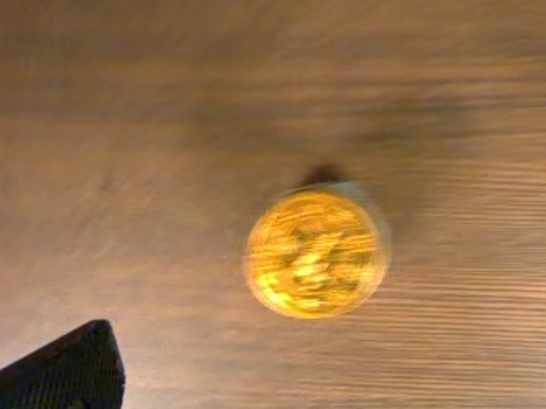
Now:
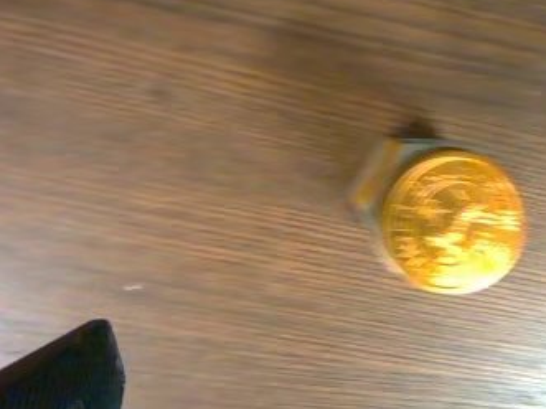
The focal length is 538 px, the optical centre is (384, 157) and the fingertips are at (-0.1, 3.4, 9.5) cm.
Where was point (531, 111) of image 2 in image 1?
[429, 138]
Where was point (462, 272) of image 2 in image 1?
[328, 295]
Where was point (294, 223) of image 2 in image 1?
[233, 275]
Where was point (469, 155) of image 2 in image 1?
[317, 193]
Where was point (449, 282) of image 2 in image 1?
[319, 306]
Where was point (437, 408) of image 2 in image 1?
out of view
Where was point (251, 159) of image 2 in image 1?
[187, 226]
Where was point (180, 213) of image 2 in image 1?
[139, 281]
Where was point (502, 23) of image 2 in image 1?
[383, 66]
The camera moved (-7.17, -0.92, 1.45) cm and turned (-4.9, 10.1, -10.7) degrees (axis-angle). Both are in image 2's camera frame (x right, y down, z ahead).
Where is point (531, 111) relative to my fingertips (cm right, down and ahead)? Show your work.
Same point in image 1: (429, 138)
Lens distortion: small
Without the rotation = (429, 138) rotated by (4.9, -10.1, 10.7) degrees = (341, 92)
Shift in x = 341 − 531 = -190 px
Pixels from centre = 341 − 384 = -43 px
Depth = (focal length × move right − pixels from centre × move ahead) / shift = (538 × (-7.17) − (-43) × 1.45) / (-190) = (-3857.46 − (-62.35)) / (-190) = -3795.11 / (-190) = 20.0 cm
Right of the camera = (x − centre x) × depth / focal length = (531 − 384) × 20.0 / 538 = 5.5 cm
Down from the camera = (y − centre y) × depth / focal length = (111 − 157) × 20.0 / 538 = -1.7 cm
Offset = (right, down, depth) − fingertips = (5.5, -1.7, 20.0) − (-0.1, 3.4, 9.5) = (5.6, -5.1, 10.5) cm
Would closing now pinch that exact spot? no
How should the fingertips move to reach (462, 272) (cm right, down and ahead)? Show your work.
Same point in image 1: (328, 295)
Lens distortion: small
Without the rotation = (328, 295) rotated by (4.9, -10.1, 10.7) degrees = (210, 229)
Shift in x = 210 − 462 = -252 px
Pixels from centre = 210 − 384 = -174 px
Depth = (focal length × move right − pixels from centre × move ahead) / shift = (538 × (-7.17) − (-174) × 1.45) / (-252) = (-3857.46 − (-252.3)) / (-252) = -3605.16 / (-252) = 14.3 cm
Right of the camera = (x − centre x) × depth / focal length = (462 − 384) × 14.3 / 538 = 2.1 cm
Down from the camera = (y − centre y) × depth / focal length = (272 − 157) × 14.3 / 538 = 3.1 cm
Offset = (right, down, depth) − fingertips = (2.1, 3.1, 14.3) − (-0.1, 3.4, 9.5) = (2.2, -0.3, 4.8) cm
Would closing now pinch that exact spot? no
